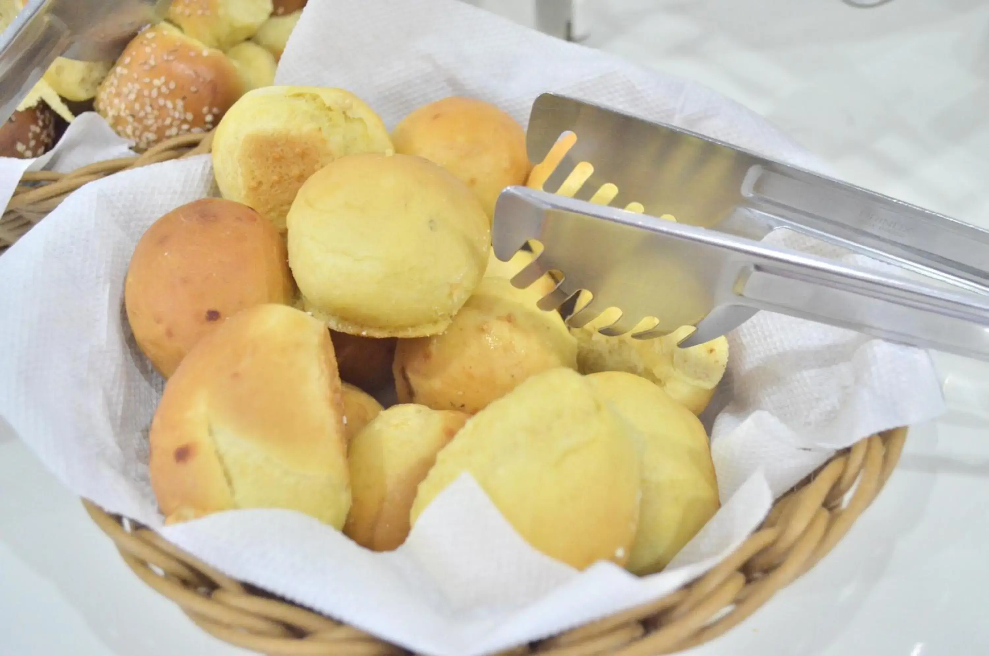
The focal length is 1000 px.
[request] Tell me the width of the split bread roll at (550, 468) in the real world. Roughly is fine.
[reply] Approximately 6 cm.
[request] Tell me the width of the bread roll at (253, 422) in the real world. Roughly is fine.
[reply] Approximately 7 cm.
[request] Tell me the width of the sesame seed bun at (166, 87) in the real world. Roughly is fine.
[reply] Approximately 7 cm.
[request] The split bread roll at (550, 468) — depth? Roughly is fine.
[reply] It's roughly 28 cm from the lens.
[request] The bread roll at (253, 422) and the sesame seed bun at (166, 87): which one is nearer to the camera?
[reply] The bread roll is closest.
